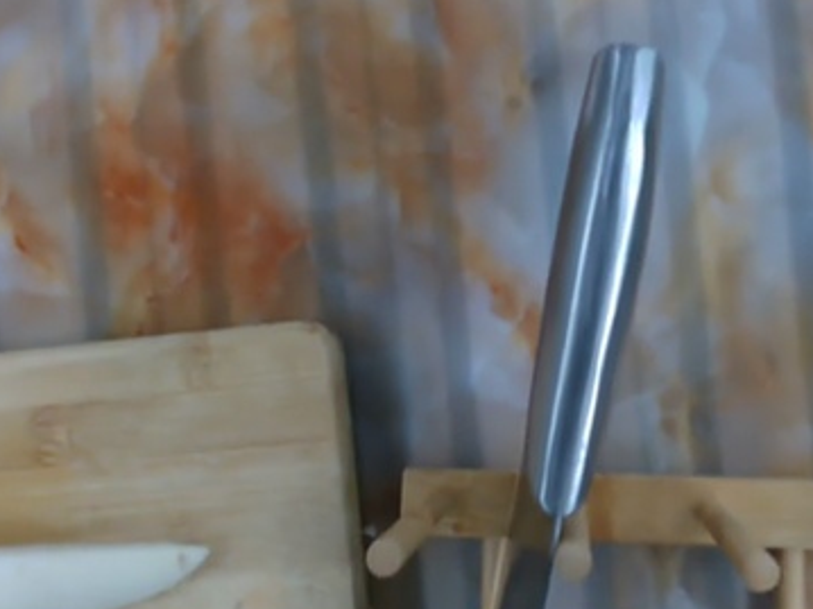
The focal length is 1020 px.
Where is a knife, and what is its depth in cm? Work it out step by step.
Location: (603, 229)
Edge pixels: (536, 350), (614, 364)
Span in pixels = sqrt((614 - 536)**2 + (364 - 350)**2) = 79 px
Actual span ~ 2.0 cm
Distance from the camera = focal length * actual span / span in pixels = 1020 * 2.0 / 79 = 25.8 cm
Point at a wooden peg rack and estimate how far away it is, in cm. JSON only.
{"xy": [707, 501], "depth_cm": 32.6}
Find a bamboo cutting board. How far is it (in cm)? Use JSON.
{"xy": [150, 438], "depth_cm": 33.1}
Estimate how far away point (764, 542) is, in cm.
32.8
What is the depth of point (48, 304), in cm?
35.2
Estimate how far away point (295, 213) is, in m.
0.349
